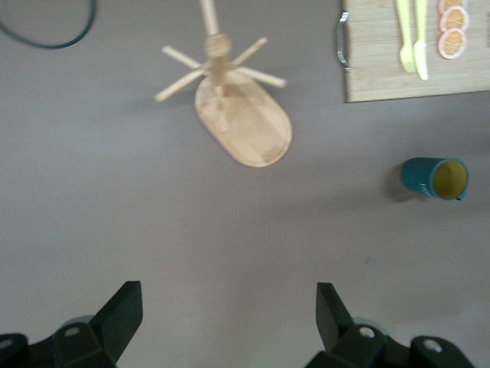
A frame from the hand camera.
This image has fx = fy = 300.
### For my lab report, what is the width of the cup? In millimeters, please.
76 millimetres

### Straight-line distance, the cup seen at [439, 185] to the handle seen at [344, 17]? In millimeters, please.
403 millimetres

